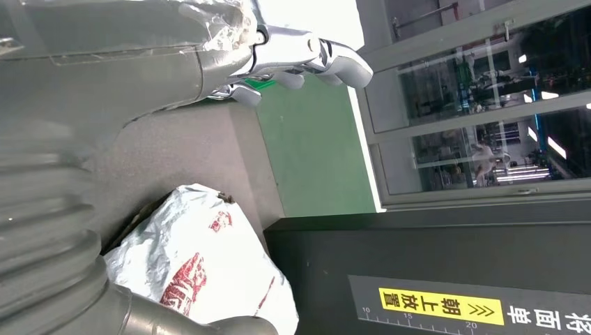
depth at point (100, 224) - 199 millimetres
